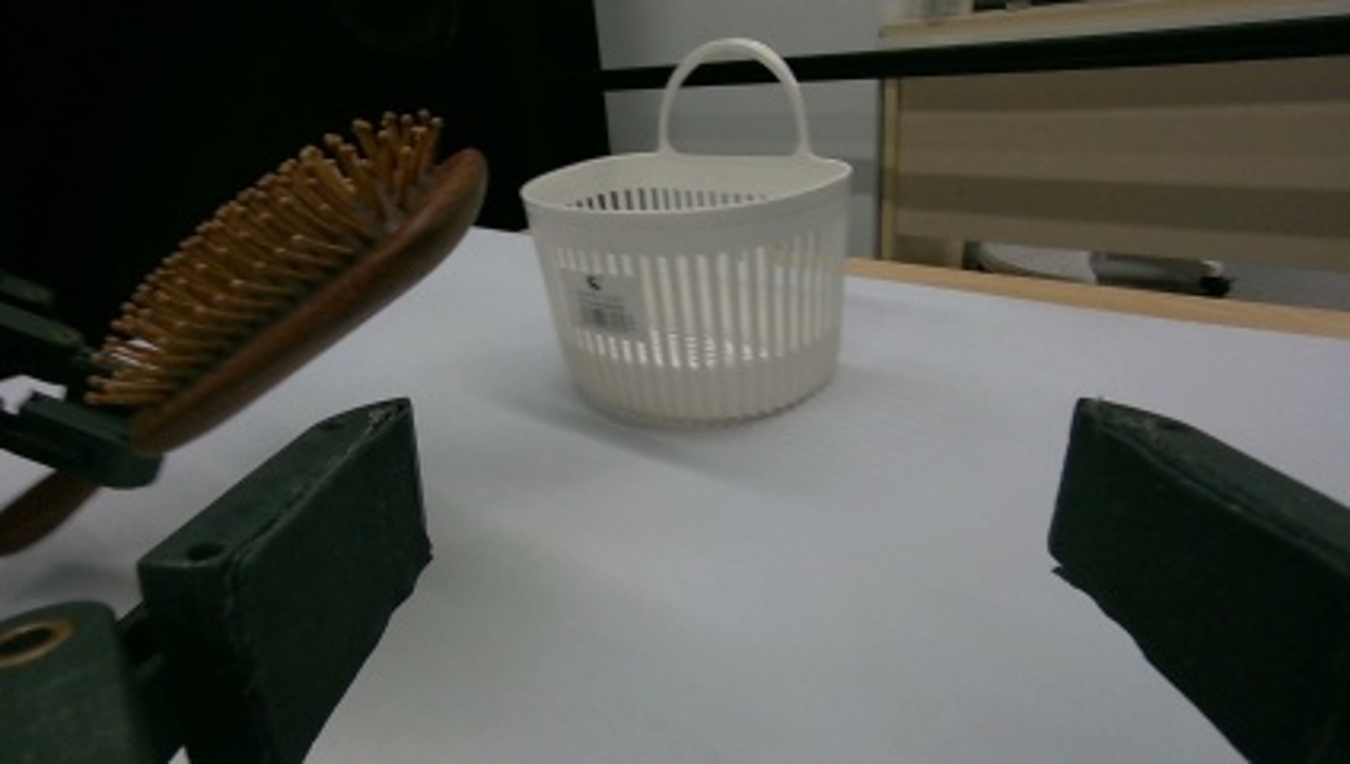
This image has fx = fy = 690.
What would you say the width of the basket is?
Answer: About 141 mm, judging by the image.
